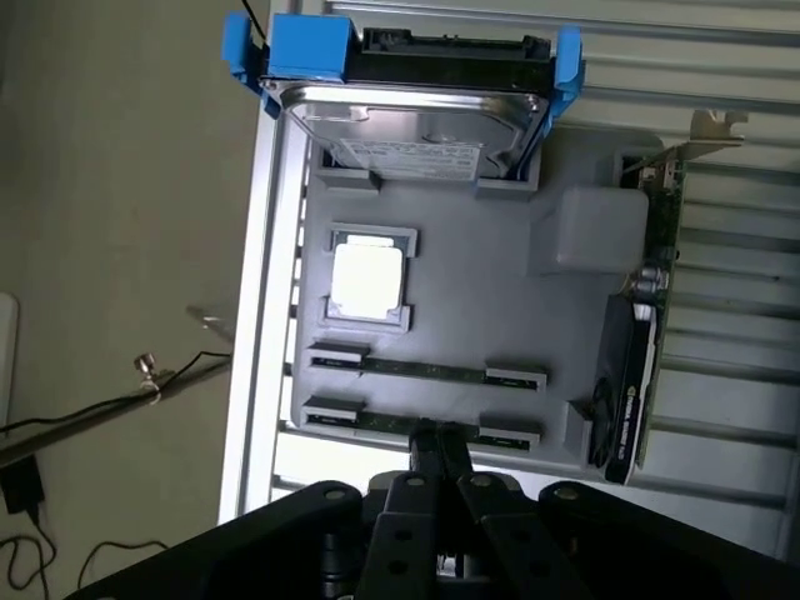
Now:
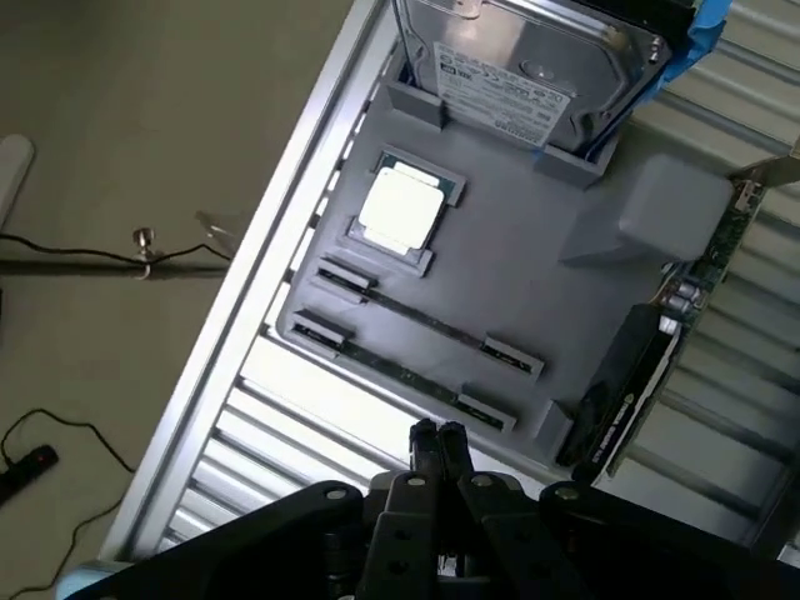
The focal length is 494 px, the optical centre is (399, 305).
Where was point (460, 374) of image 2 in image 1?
[474, 407]
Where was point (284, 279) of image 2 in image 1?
[284, 373]
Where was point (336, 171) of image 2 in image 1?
[297, 259]
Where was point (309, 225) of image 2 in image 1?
[290, 316]
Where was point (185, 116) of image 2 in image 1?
[145, 223]
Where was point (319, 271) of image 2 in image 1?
[313, 361]
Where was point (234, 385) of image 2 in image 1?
[272, 484]
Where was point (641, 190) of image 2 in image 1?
[567, 226]
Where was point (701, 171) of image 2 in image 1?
[613, 192]
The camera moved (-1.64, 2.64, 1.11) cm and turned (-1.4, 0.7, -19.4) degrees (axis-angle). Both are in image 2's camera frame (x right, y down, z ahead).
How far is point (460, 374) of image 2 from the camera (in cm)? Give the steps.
Match in image 1: (474, 407)
Lens distortion: small
Without the rotation = (474, 407) rotated by (1.4, -0.7, 19.4) degrees = (432, 413)
Parallax in y = 413 - 374 = 39 px
Pixels from centre = 413 - 305 = 108 px
Depth = (focal length * move down - pixels from centre * move ahead) / parallax = (494 * 2.64 - 108 * 1.11) / 39 = (1304.16 - 119.88) / 39 = 1184.28 / 39 = 30.4 cm
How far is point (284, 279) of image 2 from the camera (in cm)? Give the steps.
Match in image 1: (284, 373)
Lens distortion: small
Without the rotation = (284, 373) rotated by (1.4, -0.7, 19.4) degrees = (264, 318)
Parallax in y = 318 - 279 = 39 px
Pixels from centre = 318 - 305 = 13 px
Depth = (focal length * move down - pixels from centre * move ahead) / parallax = (494 * 2.64 - 13 * 1.11) / 39 = (1304.16 - 14.43) / 39 = 1289.73 / 39 = 33.1 cm
